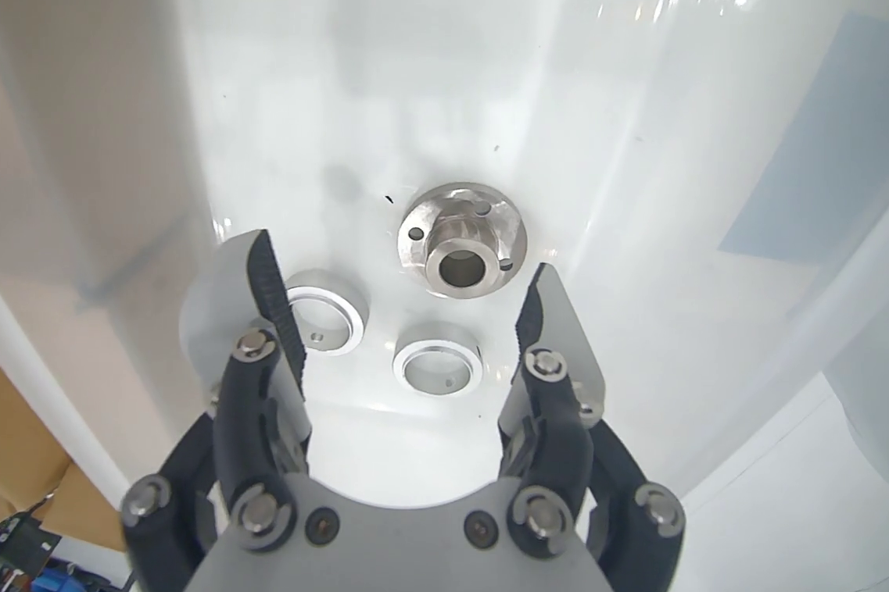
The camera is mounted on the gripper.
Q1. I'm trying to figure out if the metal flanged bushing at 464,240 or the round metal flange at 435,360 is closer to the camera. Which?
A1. the metal flanged bushing

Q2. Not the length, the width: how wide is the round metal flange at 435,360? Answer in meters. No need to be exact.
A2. 0.05 meters

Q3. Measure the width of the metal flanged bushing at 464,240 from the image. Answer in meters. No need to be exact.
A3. 0.06 meters

